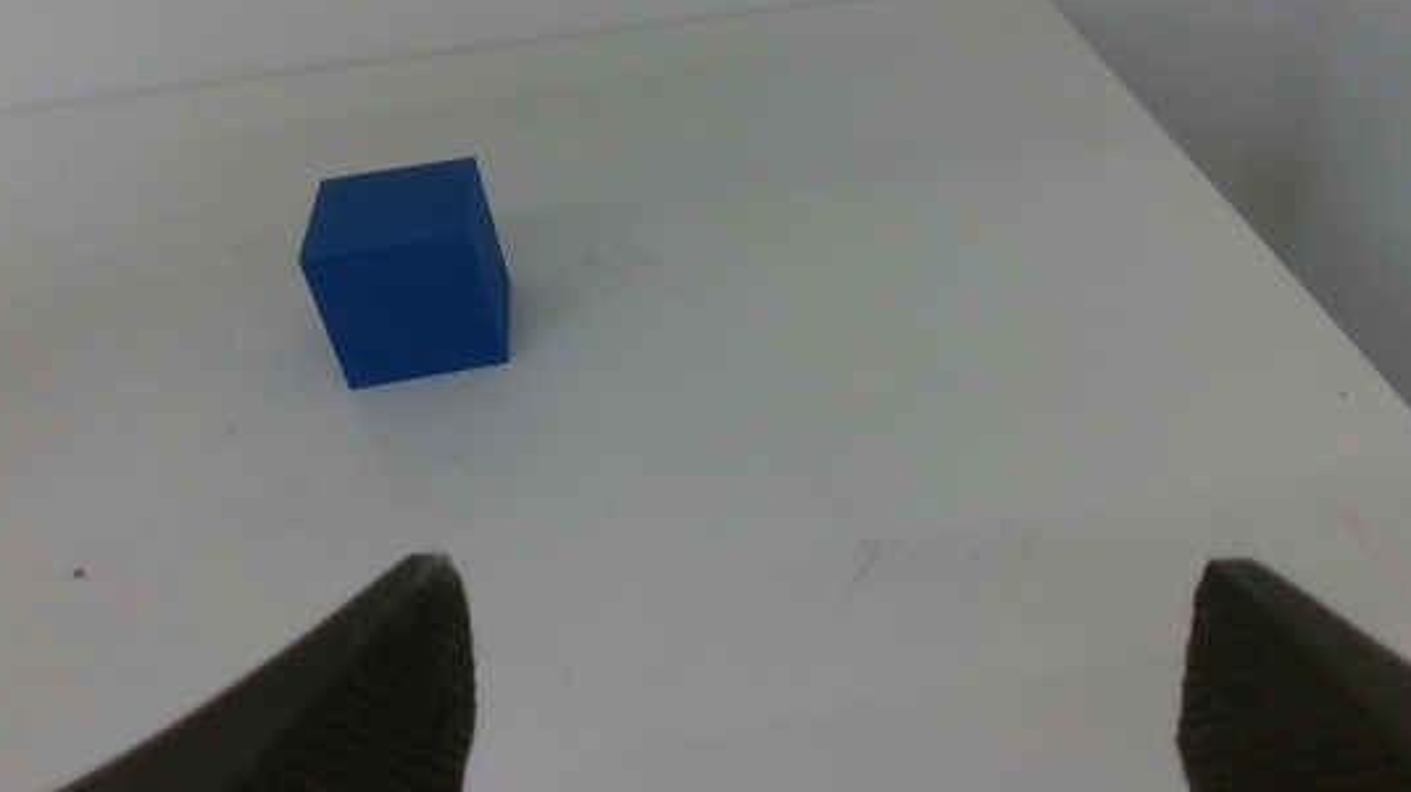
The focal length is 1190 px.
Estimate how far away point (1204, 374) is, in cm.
35.4
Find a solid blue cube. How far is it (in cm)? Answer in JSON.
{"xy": [404, 261], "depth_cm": 36.0}
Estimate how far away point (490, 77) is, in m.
0.59
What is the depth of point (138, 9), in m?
0.59
